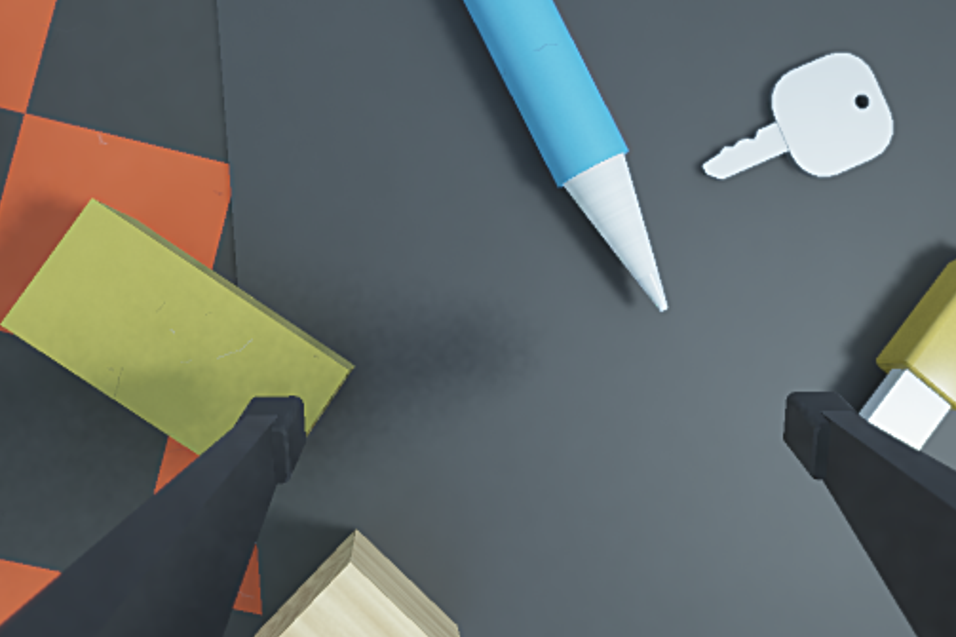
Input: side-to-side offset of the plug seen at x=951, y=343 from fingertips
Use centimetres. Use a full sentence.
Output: The left-right offset of the plug seen at x=951, y=343 with respect to the end effector is 10.0 centimetres to the right.
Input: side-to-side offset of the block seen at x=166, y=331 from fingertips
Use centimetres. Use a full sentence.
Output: The left-right offset of the block seen at x=166, y=331 with respect to the end effector is 7.4 centimetres to the left.
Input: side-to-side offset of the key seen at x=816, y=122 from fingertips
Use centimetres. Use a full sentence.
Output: The left-right offset of the key seen at x=816, y=122 with respect to the end effector is 7.2 centimetres to the right.
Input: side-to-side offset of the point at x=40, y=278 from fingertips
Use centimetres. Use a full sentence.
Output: The left-right offset of the point at x=40, y=278 with respect to the end effector is 9.8 centimetres to the left.
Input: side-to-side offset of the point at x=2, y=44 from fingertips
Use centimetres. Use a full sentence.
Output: The left-right offset of the point at x=2, y=44 with respect to the end effector is 12.3 centimetres to the left.
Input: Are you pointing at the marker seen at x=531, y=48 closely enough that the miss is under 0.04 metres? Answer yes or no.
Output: No.
